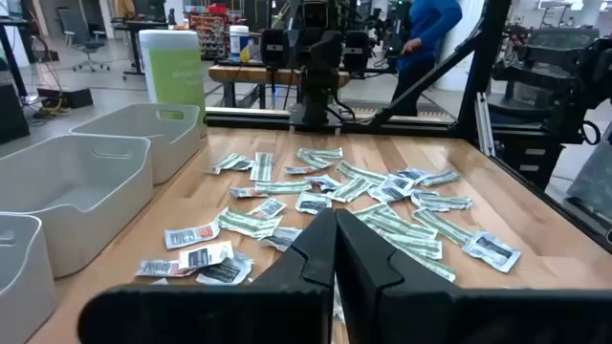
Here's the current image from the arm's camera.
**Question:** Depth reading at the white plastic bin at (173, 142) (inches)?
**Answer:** The white plastic bin at (173, 142) sits about 19.2 inches away.

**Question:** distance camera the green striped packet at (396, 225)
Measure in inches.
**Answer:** The depth is 15.9 inches.

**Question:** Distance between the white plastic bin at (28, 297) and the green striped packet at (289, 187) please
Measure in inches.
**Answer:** It comes to 12.7 inches.

